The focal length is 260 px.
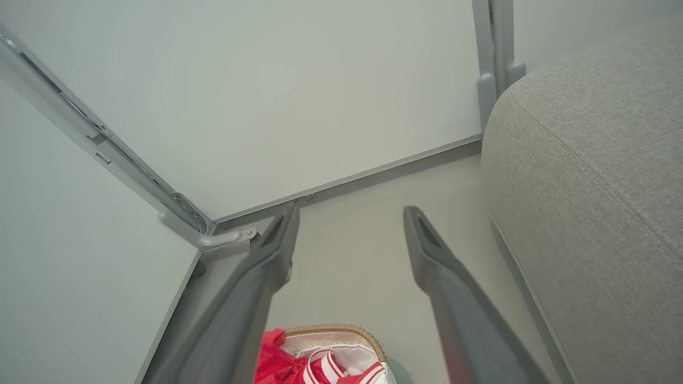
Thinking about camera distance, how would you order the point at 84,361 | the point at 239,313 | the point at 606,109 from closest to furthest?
the point at 239,313 < the point at 606,109 < the point at 84,361

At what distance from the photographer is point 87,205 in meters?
0.59

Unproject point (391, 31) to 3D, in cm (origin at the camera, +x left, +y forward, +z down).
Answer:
(-10.7, 54.7, -33.6)

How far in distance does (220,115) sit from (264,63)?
0.617 ft

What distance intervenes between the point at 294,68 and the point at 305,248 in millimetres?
483

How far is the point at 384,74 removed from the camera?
0.60m

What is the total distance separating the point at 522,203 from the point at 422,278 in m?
0.30

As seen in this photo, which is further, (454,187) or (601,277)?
(454,187)

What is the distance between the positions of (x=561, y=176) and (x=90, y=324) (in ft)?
2.79

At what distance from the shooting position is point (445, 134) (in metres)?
0.70

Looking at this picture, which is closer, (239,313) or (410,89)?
(239,313)

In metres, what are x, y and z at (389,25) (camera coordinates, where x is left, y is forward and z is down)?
(-0.102, 0.541, -0.345)

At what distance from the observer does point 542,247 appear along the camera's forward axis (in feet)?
0.94

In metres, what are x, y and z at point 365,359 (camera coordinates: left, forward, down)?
(-0.039, 0.407, 0.265)

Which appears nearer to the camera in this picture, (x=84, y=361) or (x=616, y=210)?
(x=616, y=210)

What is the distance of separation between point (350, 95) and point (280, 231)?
60.1 cm

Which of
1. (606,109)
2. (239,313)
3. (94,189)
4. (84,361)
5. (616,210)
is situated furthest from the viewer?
(94,189)

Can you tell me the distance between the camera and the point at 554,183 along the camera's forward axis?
10.34 inches

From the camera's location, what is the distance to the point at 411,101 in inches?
25.33

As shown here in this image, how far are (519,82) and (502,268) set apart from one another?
342 millimetres

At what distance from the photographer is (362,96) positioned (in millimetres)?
640

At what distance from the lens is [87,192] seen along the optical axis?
23.44 inches

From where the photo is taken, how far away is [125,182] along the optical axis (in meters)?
0.69
